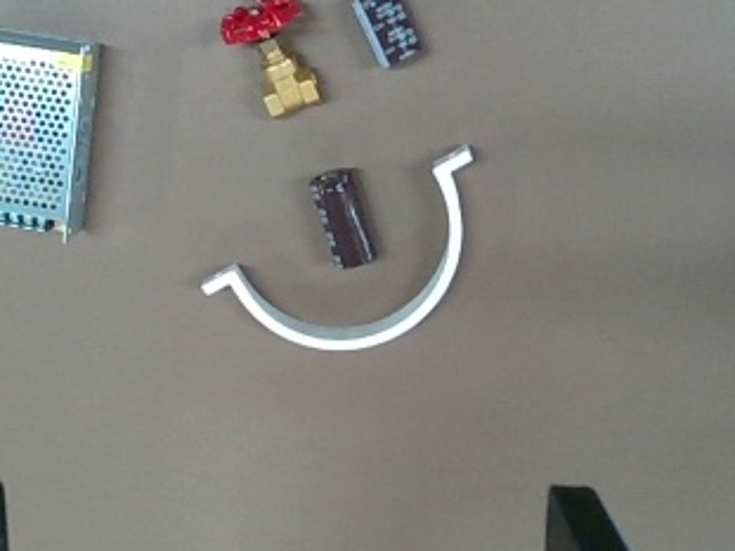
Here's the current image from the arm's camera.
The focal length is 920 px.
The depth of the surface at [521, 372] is 65.0 cm.
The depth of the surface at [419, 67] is 59.1 cm.
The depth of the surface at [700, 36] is 58.3 cm.
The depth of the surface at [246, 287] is 61.6 cm.
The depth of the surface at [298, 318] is 64.2 cm.
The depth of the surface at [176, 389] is 66.0 cm.
